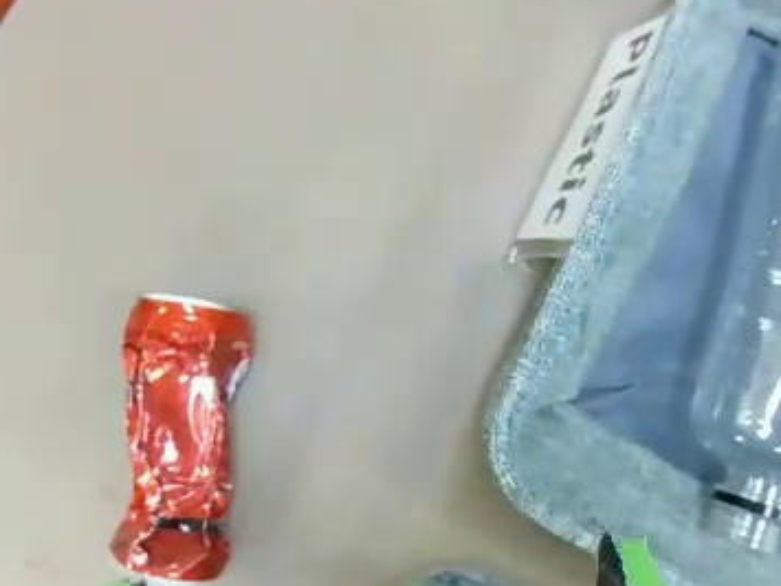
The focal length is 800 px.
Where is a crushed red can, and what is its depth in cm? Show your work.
Location: (188, 349)
Edges: (162, 581), (192, 298)
Apparent span = sqrt((192 - 162)**2 + (581 - 298)**2) = 285 px
Real span ~ 11.9 cm
Distance from the camera = focal length * real span / apparent span = 800 * 11.9 / 285 = 33.4 cm
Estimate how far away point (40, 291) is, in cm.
38.3
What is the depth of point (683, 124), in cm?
33.3
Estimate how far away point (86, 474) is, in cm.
37.6
